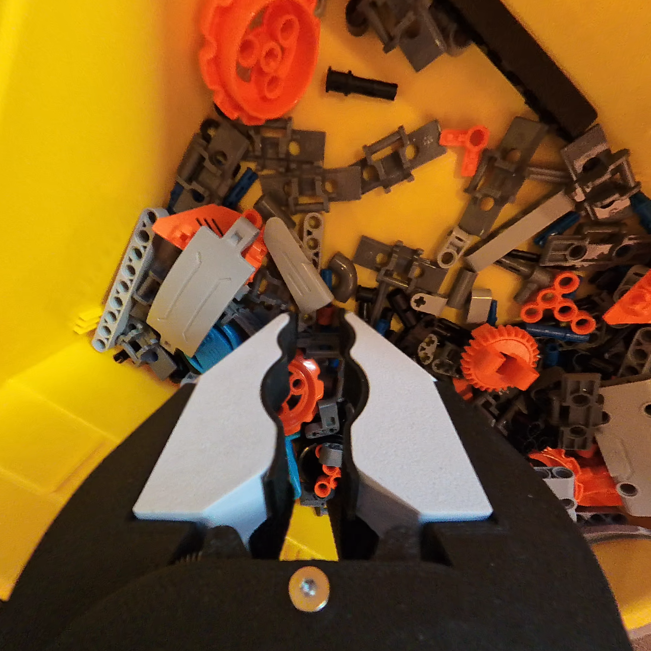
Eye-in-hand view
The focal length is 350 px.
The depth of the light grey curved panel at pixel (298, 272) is 136 millimeters.
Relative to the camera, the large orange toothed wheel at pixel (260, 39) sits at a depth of 105 millimeters.
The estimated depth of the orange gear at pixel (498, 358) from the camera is 132 millimeters.
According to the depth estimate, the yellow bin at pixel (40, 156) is 83 millimeters from the camera.
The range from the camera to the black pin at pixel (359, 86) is 120 millimeters.
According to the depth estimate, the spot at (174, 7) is 89 millimeters from the camera.
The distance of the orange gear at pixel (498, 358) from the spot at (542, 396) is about 35 millimeters.
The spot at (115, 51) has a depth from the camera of 82 millimeters.
